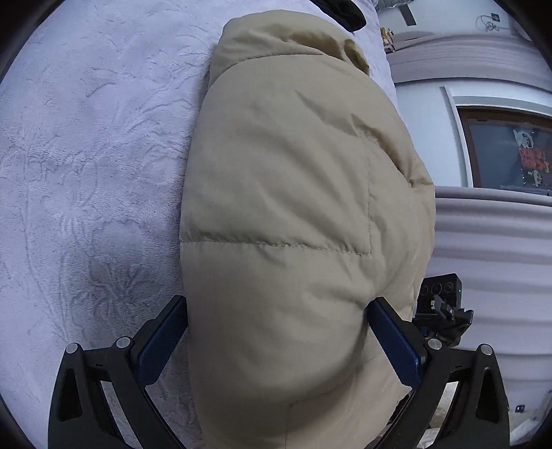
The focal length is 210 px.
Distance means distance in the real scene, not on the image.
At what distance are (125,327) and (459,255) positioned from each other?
45.52 inches

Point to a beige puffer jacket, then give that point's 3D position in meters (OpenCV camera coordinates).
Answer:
(286, 193), at (0.004, -0.017, 0.087)

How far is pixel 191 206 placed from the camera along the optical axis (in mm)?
100

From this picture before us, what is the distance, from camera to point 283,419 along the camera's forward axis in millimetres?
84

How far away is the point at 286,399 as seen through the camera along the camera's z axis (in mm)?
82

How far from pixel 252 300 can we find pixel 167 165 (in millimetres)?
107

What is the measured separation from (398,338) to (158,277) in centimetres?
14.1

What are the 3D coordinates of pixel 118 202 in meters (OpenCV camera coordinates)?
(-0.099, -0.021, 0.104)

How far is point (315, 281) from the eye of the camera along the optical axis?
86 millimetres

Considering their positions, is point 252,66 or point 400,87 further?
point 400,87

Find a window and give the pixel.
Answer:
[510, 155]

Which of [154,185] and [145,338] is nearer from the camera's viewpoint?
[145,338]

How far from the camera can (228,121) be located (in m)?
0.098

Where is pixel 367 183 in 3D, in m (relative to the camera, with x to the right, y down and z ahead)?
(0.045, -0.026, 0.098)

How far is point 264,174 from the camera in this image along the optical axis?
0.088 metres

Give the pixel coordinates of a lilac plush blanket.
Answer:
(86, 166)

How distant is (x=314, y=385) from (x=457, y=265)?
3.504 ft

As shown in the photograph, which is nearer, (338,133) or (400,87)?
(338,133)

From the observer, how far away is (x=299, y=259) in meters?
0.086

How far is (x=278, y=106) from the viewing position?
90 millimetres
